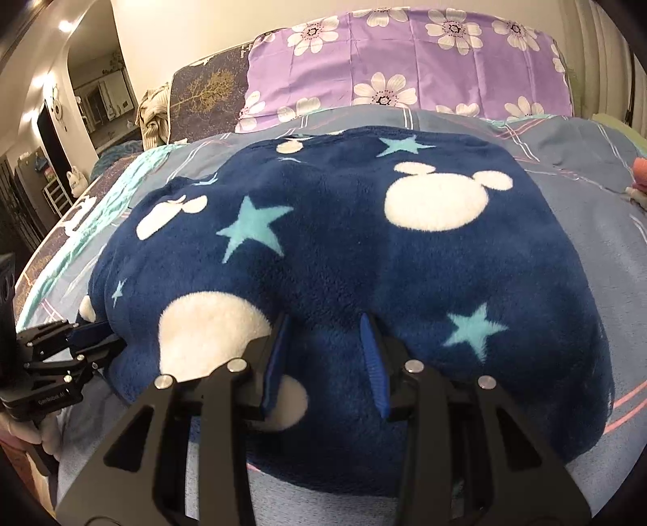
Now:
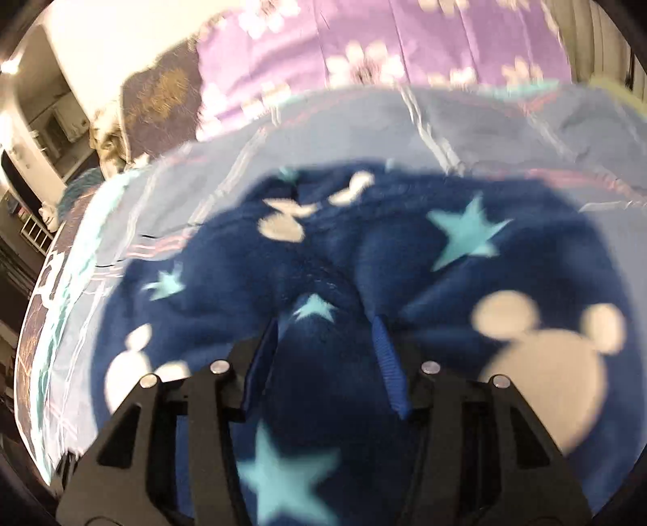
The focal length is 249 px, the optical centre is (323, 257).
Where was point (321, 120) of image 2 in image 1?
[340, 124]
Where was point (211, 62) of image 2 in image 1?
[257, 70]
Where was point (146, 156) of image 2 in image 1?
[185, 140]
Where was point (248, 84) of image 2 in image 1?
[286, 95]
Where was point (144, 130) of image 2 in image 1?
[188, 118]
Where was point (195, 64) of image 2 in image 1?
[244, 70]
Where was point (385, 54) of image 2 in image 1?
[404, 86]
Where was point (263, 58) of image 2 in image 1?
[302, 75]
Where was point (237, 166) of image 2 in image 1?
hidden
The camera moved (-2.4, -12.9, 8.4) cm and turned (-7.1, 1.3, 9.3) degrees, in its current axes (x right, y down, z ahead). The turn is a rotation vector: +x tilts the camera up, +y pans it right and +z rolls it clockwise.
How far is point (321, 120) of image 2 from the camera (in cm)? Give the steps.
In image 1: (340, 124)
Lens distortion: too large to triangulate
Depth ≈ 38.7 cm
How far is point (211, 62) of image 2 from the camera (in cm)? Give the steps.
In image 1: (257, 70)
Lens distortion: too large to triangulate
Depth ≈ 64.1 cm
